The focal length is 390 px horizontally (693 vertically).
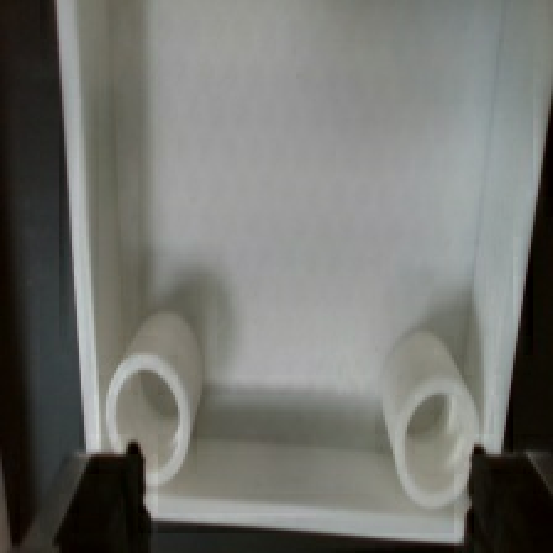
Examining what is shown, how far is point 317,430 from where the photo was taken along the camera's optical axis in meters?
0.180

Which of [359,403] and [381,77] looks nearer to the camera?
[381,77]

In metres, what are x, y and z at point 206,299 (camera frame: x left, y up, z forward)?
(0.033, -0.007, 0.170)

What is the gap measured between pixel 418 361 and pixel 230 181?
8.7cm

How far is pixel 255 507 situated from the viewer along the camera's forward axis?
0.512ft

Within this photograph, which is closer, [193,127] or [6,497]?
[193,127]

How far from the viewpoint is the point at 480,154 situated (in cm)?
15.8

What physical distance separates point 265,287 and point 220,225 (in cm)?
2.4

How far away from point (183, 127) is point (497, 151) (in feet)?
0.409

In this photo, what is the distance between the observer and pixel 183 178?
0.529 feet

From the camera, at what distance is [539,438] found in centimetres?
18.2

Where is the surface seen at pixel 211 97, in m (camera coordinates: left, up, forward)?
(0.028, 0.039, 0.156)

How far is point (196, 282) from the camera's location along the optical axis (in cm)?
16.9

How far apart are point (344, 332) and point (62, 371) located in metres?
0.128

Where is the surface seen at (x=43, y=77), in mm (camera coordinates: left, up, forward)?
(95, 44, 156)

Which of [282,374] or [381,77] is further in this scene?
[282,374]

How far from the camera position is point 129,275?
169 millimetres

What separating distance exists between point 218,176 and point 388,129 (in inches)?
2.75

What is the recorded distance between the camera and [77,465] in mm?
77

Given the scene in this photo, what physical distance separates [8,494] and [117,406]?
0.088m

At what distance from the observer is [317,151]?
0.159 m
